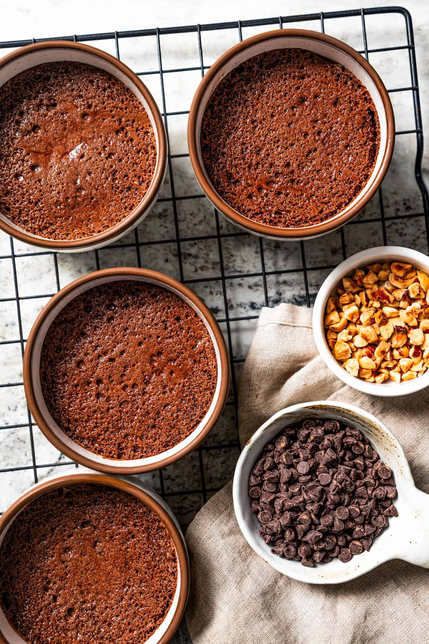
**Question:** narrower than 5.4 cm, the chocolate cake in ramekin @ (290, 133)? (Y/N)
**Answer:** N.

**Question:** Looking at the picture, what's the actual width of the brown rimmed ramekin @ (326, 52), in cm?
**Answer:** 9.9 cm.

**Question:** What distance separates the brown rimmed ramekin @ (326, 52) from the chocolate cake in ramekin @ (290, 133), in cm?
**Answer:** 4.2 cm.

